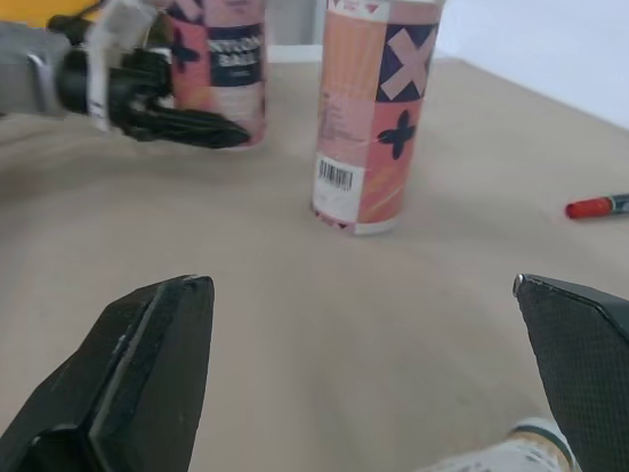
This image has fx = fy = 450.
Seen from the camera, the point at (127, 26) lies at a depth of 32.7 centimeters.
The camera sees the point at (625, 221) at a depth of 35.3 centimeters.
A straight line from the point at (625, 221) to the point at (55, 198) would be 43.5 centimeters long.
